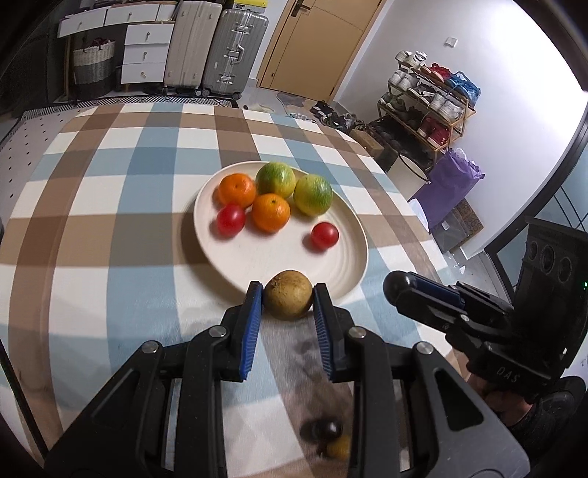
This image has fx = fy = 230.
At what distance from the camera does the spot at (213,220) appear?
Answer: approximately 23 cm
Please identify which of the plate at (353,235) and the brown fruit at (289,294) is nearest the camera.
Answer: the brown fruit
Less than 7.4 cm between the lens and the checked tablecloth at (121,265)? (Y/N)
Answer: N
